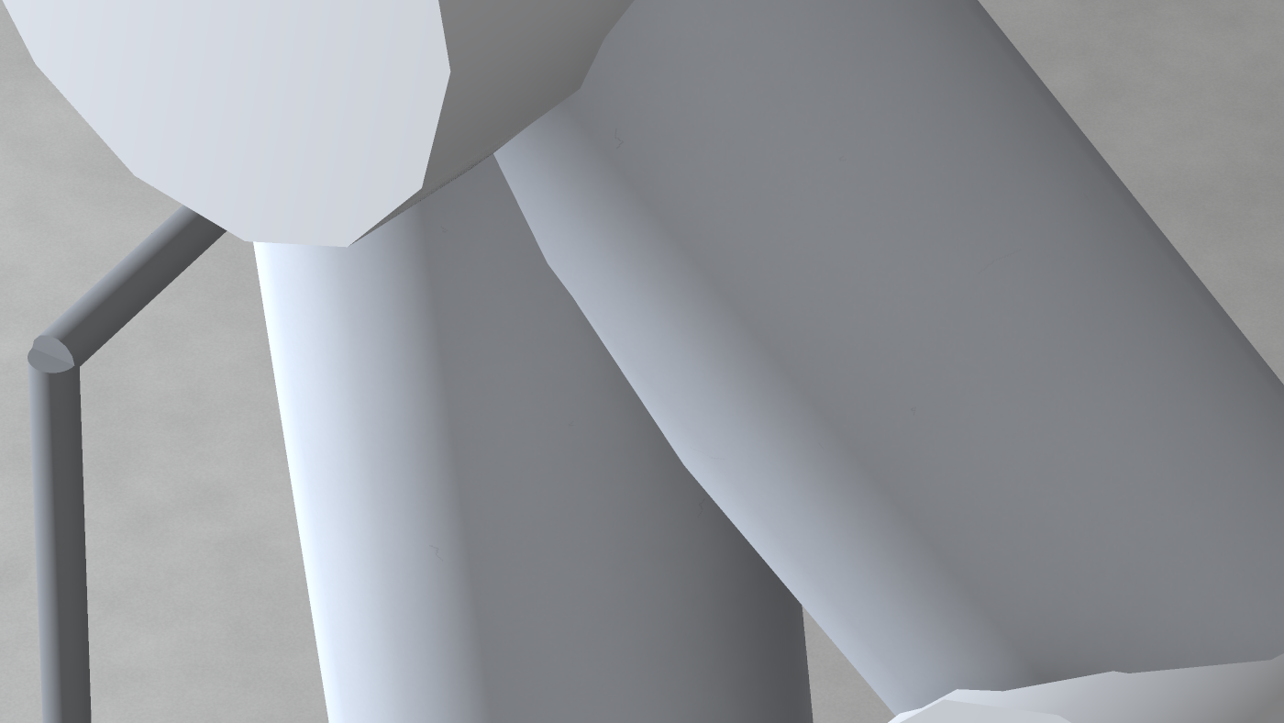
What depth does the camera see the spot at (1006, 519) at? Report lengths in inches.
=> 31.2in
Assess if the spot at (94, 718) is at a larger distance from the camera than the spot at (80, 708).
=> yes
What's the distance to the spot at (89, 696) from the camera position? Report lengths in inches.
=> 44.8in
